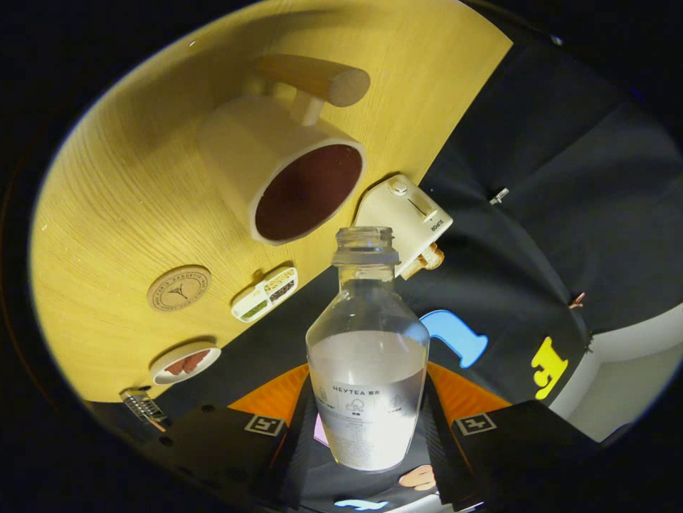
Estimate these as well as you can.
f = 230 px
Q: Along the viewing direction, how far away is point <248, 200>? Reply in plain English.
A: Seen from the camera, point <248, 200> lies at a depth of 9.8 centimetres.
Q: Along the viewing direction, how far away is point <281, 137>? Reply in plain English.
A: Seen from the camera, point <281, 137> lies at a depth of 9.5 centimetres.
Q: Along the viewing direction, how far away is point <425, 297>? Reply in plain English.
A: Seen from the camera, point <425, 297> lies at a depth of 74.5 centimetres.
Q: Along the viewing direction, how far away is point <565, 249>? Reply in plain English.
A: Seen from the camera, point <565, 249> lies at a depth of 72.1 centimetres.
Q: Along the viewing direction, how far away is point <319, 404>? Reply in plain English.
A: Seen from the camera, point <319, 404> lies at a depth of 9.8 centimetres.
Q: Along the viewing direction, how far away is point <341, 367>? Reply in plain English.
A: Seen from the camera, point <341, 367> lies at a depth of 8.9 centimetres.
